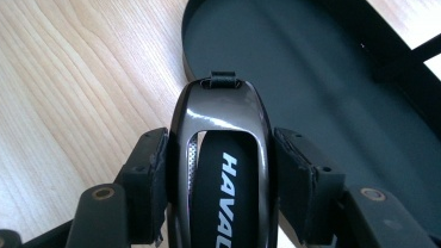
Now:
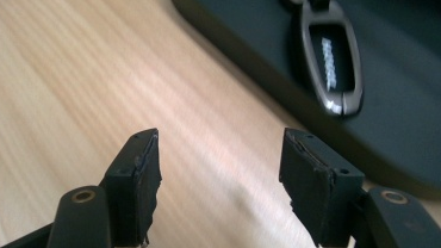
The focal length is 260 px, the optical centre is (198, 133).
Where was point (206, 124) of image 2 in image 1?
hidden
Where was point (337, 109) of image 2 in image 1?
hidden
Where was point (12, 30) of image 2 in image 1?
[29, 87]
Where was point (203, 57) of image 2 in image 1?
hidden
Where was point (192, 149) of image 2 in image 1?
hidden
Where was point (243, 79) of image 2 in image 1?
hidden
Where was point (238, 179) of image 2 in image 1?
out of view
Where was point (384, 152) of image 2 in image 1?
out of view
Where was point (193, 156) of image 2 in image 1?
hidden
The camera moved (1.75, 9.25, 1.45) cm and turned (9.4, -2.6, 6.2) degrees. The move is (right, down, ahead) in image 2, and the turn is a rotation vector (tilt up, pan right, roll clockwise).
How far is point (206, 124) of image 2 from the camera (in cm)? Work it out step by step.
Same point in image 1: hidden, so can't triangulate
Depth ~ 16.9 cm
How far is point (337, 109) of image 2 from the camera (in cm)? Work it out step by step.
Same point in image 1: hidden, so can't triangulate
Depth ~ 15.4 cm
